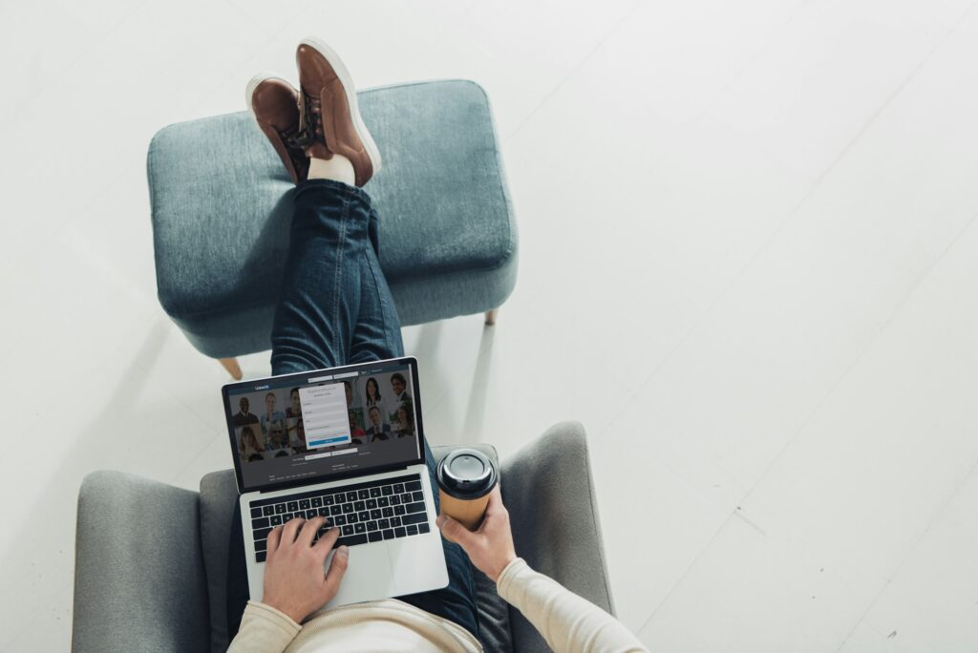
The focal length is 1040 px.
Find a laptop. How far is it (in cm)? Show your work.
Position in the image: (339, 473)
Edge pixels: (273, 376), (421, 589)
Size in the image = sqrt((421 - 273)^2 + (589 - 376)^2) = 259 px
Physical size: about 39.7 cm
Distance = focal length * physical size / size in the image = 1040 * 39.7 / 259 = 159.4 cm
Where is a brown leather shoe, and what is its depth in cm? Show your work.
Position in the image: (332, 111)
Edge pixels: (303, 40), (362, 185)
Size in the image = sqrt((362 - 303)^2 + (185 - 40)^2) = 157 px
Physical size: about 28.1 cm
Distance = focal length * physical size / size in the image = 1040 * 28.1 / 157 = 186.1 cm
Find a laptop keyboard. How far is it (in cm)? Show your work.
Position in the image: (349, 512)
Edge pixels: (252, 519), (424, 505)
Size in the image = sqrt((424 - 252)^2 + (519 - 505)^2) = 173 px
Physical size: about 26.8 cm
Distance = focal length * physical size / size in the image = 1040 * 26.8 / 173 = 161.1 cm
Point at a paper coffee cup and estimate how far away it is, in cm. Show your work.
Position in the image: (465, 486)
Edge pixels: (450, 540), (467, 449)
Size in the image = sqrt((467 - 450)^2 + (540 - 449)^2) = 93 px
Physical size: about 12.5 cm
Distance = focal length * physical size / size in the image = 1040 * 12.5 / 93 = 139.8 cm
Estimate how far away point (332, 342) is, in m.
1.709
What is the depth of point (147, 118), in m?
2.334
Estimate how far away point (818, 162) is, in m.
2.349
